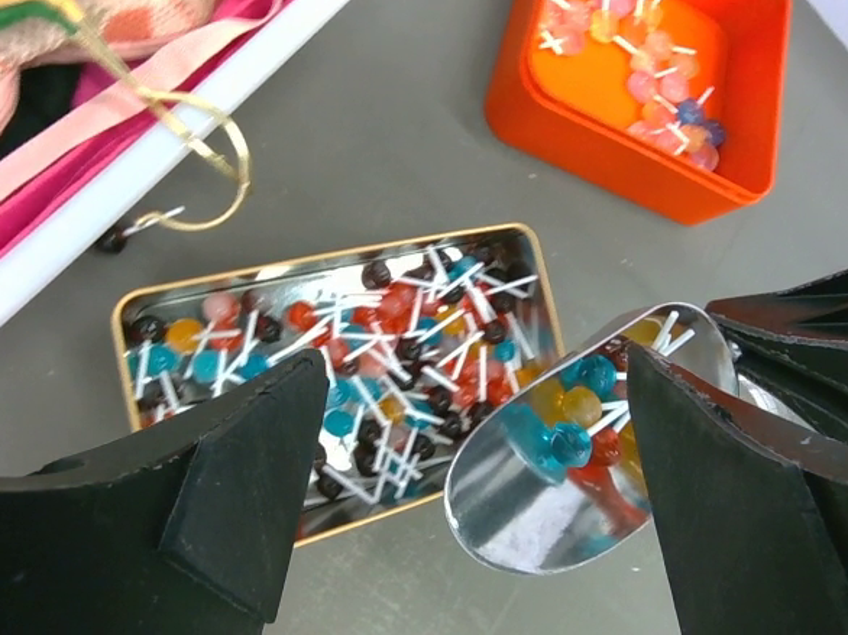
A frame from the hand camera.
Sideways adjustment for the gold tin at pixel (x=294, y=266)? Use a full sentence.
Centering the tool tip on the gold tin at pixel (x=294, y=266) calls for a sideways translation of 3.3 inches to the left.

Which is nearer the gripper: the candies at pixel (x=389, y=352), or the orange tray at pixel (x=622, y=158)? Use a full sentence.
The hand is nearer to either the candies at pixel (x=389, y=352) or the orange tray at pixel (x=622, y=158), and that one is the candies.

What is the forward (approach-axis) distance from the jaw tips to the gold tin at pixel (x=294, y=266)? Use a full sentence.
The approach-axis offset between the TCP and the gold tin at pixel (x=294, y=266) is 3.7 inches.

